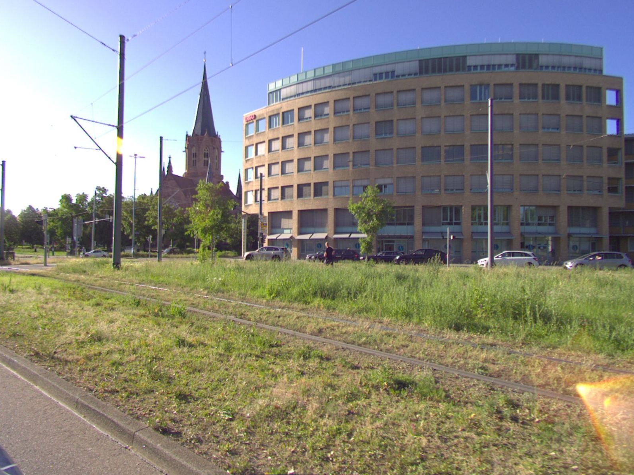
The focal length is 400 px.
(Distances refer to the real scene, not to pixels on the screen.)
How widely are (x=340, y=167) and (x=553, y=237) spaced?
85.1 ft

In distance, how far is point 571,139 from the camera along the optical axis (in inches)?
1917

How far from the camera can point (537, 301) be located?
23.0ft

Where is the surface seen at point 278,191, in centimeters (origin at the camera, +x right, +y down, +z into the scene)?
(-555, -648, 5659)

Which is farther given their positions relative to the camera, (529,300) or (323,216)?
(323,216)

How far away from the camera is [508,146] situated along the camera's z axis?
158ft

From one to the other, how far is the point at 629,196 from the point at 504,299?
2349 inches

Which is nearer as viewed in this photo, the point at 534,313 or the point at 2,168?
the point at 534,313

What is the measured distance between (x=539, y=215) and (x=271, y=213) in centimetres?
3399

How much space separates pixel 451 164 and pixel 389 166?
23.6ft

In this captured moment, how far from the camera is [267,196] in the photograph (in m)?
58.0

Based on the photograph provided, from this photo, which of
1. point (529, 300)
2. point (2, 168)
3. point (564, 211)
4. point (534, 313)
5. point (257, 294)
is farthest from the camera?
point (564, 211)

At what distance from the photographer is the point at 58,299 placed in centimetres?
1035

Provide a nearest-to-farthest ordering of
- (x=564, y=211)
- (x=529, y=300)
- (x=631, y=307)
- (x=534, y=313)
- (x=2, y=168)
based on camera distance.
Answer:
(x=534, y=313)
(x=529, y=300)
(x=631, y=307)
(x=2, y=168)
(x=564, y=211)

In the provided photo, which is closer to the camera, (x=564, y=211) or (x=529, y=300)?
(x=529, y=300)

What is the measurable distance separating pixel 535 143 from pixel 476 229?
1186 cm

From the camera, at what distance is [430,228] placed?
4909cm

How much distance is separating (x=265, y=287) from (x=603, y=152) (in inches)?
2096

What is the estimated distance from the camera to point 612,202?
162ft

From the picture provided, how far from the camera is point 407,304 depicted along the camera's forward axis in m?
8.24

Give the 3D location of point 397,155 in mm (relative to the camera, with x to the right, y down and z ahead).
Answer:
(9848, -9854, 49704)

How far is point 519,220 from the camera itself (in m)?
47.7

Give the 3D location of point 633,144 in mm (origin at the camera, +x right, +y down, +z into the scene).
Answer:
(40898, -11776, 54242)
